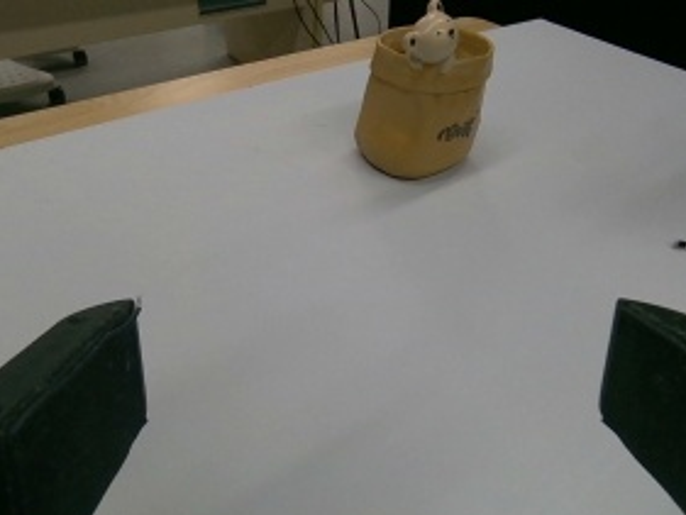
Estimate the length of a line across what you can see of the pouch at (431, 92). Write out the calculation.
True size ≈ 7.4 cm
Edges: (369, 78), (481, 104)
Apparent size = √((481 - 369)² + (104 - 78)²) = 115 px
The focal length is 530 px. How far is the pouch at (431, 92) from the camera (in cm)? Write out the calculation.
Distance from the camera = focal length × true size / apparent size = 530 × 7.4 / 115 = 34.1 cm
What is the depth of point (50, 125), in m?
0.439
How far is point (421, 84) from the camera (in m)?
0.318
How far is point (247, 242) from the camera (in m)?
0.308
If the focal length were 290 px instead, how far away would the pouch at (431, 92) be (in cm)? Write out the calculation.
Distance from the camera = focal length × true size / apparent size = 290 × 7.4 / 115 = 18.7 cm
